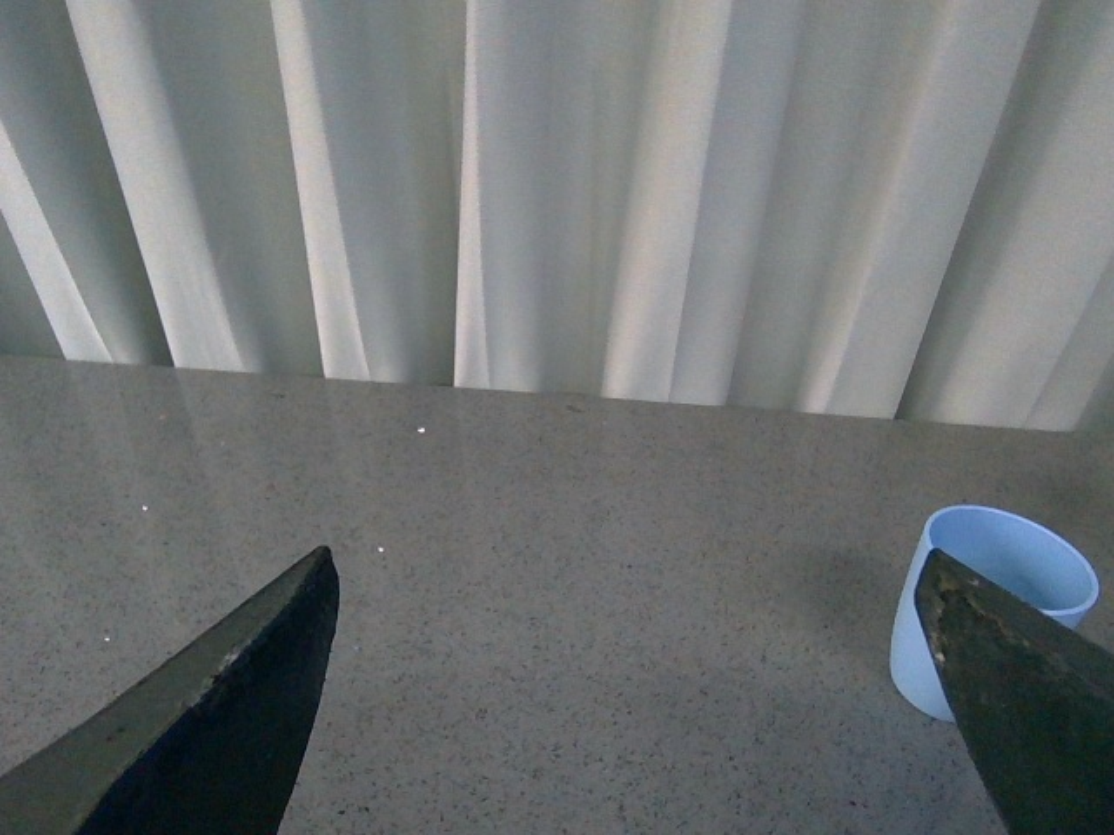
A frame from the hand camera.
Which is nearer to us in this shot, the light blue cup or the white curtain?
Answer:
the light blue cup
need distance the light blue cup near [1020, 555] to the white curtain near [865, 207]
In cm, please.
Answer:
31.5 cm
